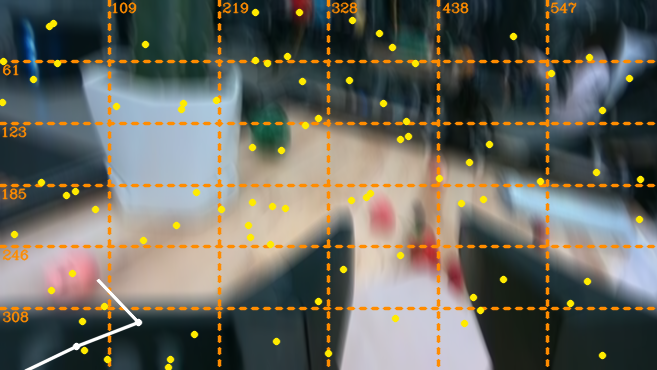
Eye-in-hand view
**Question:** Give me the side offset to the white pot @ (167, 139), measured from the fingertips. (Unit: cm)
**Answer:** That's 19.7 cm left.

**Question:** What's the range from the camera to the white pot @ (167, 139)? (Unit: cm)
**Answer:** The depth is 33.9 cm.

